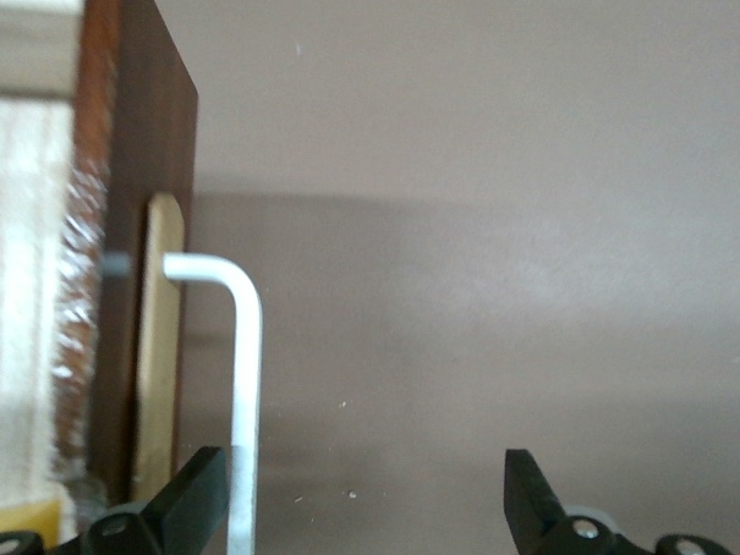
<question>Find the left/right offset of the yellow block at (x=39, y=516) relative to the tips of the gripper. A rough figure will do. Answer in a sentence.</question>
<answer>The side-to-side move that centers the gripper on the yellow block at (x=39, y=516) is 0.09 m to the left.</answer>
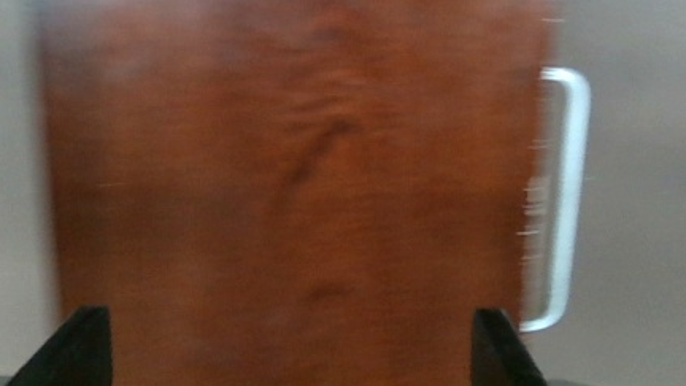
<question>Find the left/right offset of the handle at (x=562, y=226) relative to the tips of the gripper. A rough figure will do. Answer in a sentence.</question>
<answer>The side-to-side move that centers the gripper on the handle at (x=562, y=226) is 0.21 m to the right.</answer>
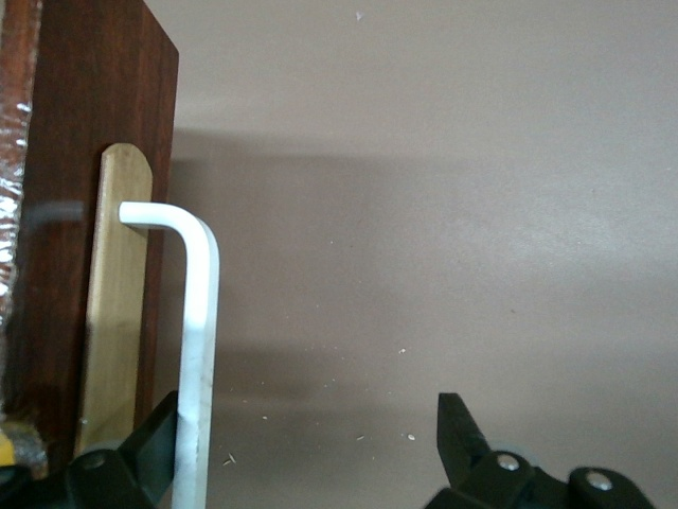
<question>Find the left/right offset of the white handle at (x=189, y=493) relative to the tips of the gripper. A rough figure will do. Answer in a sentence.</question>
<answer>The side-to-side move that centers the gripper on the white handle at (x=189, y=493) is 0.04 m to the left.</answer>
